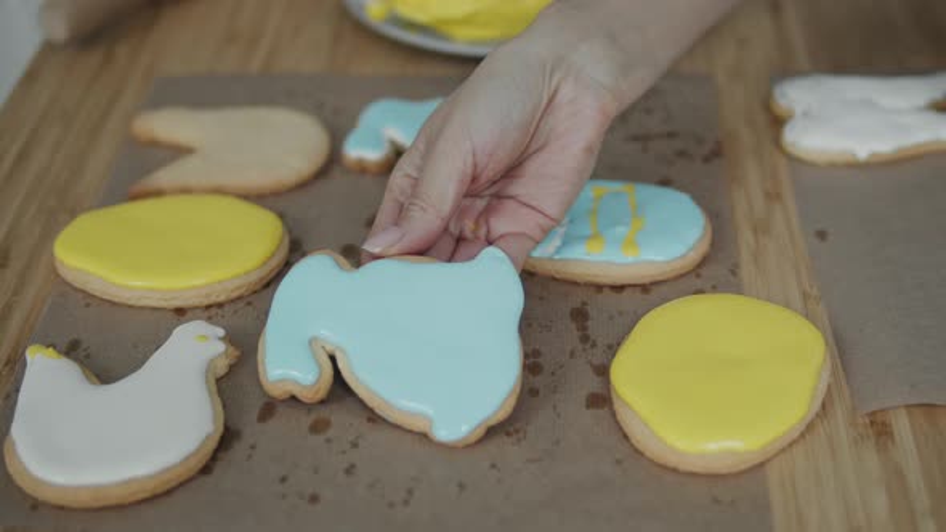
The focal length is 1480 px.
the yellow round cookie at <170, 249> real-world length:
3 inches
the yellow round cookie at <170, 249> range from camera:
22 inches
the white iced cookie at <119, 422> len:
3 inches
